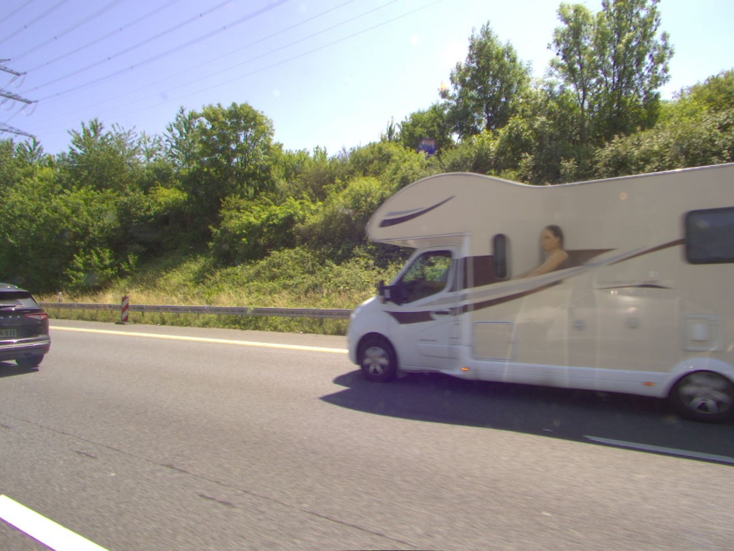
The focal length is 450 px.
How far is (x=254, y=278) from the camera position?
22769 mm

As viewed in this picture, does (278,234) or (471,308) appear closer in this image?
(471,308)

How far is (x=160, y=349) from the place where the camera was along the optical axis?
11197mm

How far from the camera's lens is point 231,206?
2876 cm

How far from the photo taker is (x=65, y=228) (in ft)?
103

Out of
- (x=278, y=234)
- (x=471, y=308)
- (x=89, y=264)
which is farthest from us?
(x=89, y=264)

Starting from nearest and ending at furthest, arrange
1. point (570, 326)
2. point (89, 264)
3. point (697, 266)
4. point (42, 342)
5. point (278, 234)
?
point (697, 266), point (570, 326), point (42, 342), point (278, 234), point (89, 264)

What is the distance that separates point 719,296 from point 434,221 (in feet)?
11.4

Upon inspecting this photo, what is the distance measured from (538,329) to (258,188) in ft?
89.9

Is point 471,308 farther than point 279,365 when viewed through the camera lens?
No

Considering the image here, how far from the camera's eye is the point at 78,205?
1274 inches

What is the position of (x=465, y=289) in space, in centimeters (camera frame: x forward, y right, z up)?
(662, 147, -19)

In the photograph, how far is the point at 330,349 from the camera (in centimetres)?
1092

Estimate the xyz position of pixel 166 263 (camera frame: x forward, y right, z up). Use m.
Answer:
(28.78, -12.50, 0.71)

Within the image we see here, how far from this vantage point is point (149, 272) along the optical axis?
2848 centimetres

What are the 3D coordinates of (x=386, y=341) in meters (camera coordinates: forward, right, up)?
(7.34, 0.32, -1.04)

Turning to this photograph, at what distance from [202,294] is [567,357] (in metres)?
20.3

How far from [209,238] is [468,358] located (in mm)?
28094

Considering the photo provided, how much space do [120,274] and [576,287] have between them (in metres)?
32.8

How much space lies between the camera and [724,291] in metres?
4.65

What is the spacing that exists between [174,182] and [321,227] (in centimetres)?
1892

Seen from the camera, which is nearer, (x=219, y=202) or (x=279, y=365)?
(x=279, y=365)

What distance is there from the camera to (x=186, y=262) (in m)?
28.7
